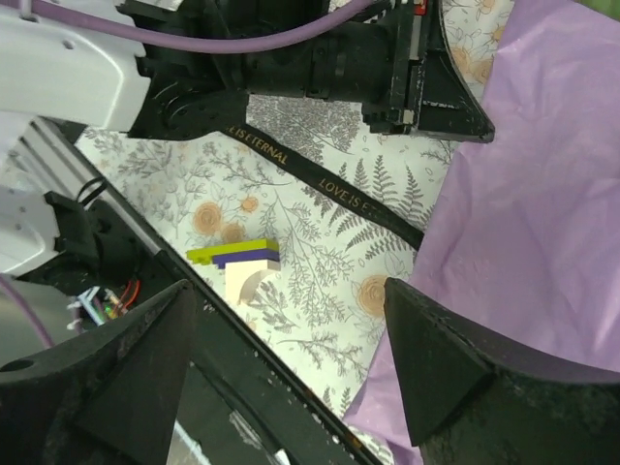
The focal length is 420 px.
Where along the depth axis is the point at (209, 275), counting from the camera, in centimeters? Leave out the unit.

47.1

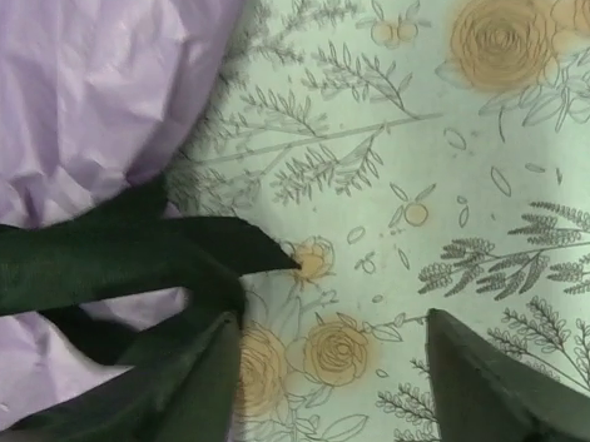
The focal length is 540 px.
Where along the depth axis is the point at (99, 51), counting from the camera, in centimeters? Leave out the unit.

20.1

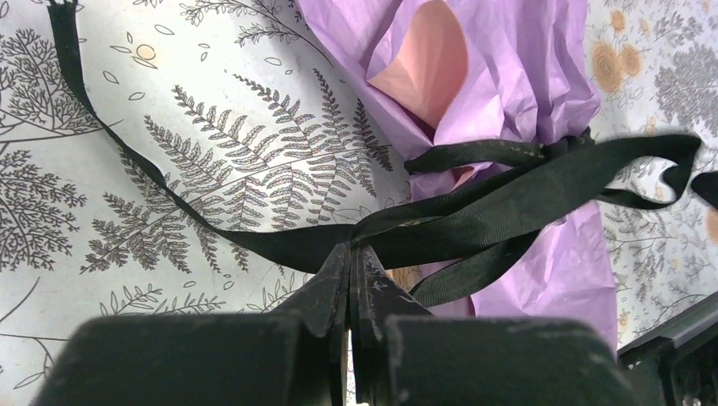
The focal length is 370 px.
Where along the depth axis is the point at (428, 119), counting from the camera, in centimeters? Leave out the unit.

17.5

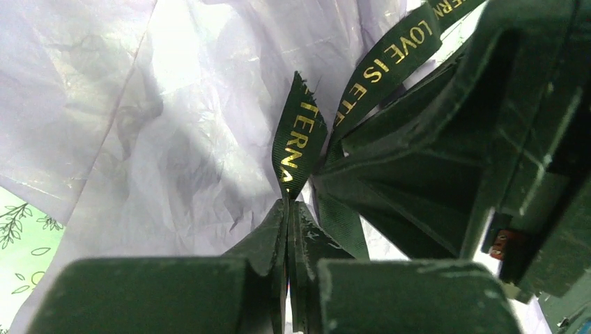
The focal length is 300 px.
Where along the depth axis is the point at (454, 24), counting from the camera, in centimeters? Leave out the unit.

21.6

